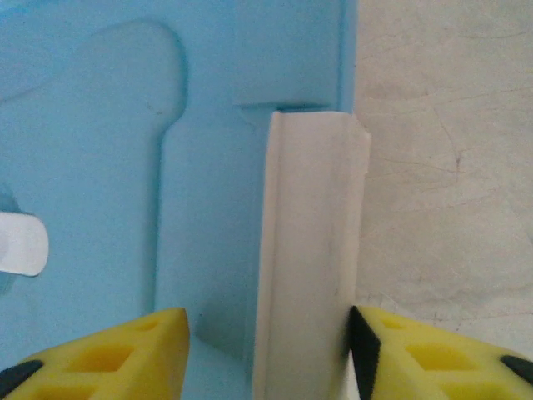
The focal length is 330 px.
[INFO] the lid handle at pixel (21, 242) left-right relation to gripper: left
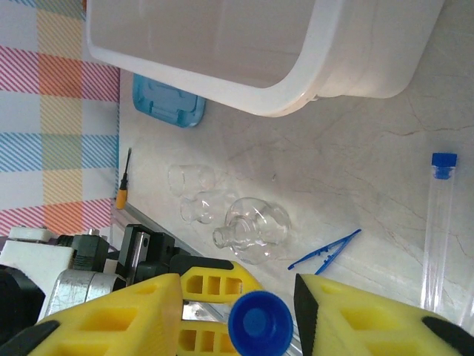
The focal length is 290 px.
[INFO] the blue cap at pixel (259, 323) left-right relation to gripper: right
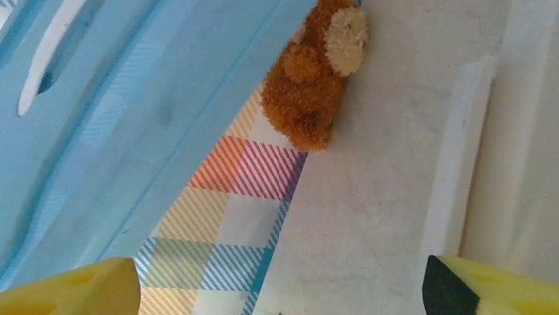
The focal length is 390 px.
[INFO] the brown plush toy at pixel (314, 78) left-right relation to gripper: right
